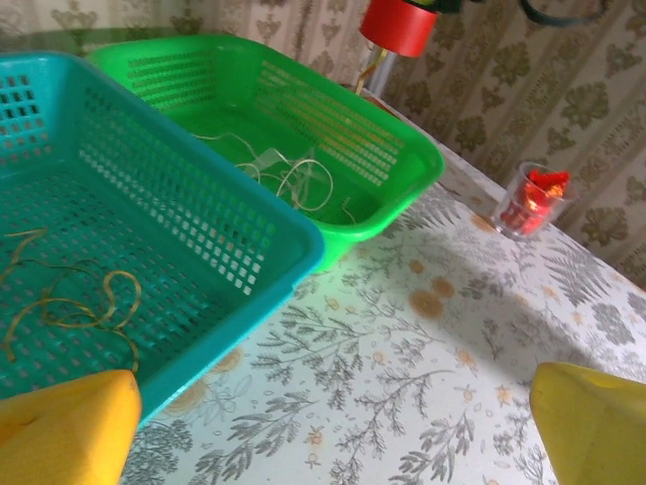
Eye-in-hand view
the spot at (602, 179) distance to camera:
621 millimeters
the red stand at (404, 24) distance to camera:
443 millimeters
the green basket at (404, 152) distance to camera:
503 millimeters
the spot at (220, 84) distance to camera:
577 millimeters
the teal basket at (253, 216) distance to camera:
321 millimeters
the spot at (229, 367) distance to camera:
316 millimeters
